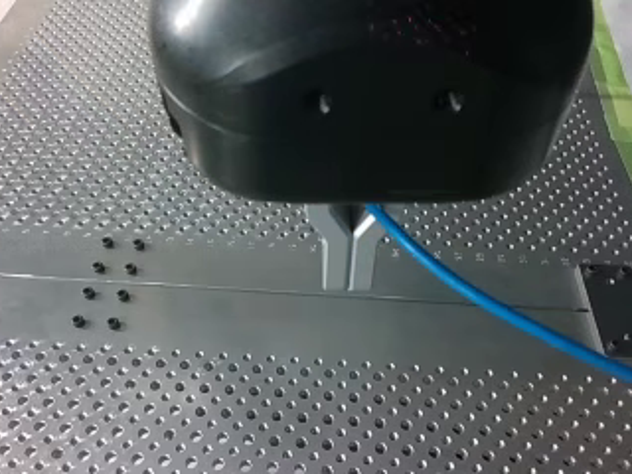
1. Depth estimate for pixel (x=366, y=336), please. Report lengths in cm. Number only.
51
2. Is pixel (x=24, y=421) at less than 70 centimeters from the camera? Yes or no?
yes
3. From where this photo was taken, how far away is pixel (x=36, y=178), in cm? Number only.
63
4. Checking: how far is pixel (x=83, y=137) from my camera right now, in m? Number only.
0.68
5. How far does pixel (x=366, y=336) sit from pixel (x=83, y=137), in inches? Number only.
16
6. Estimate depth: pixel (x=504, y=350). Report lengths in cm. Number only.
51
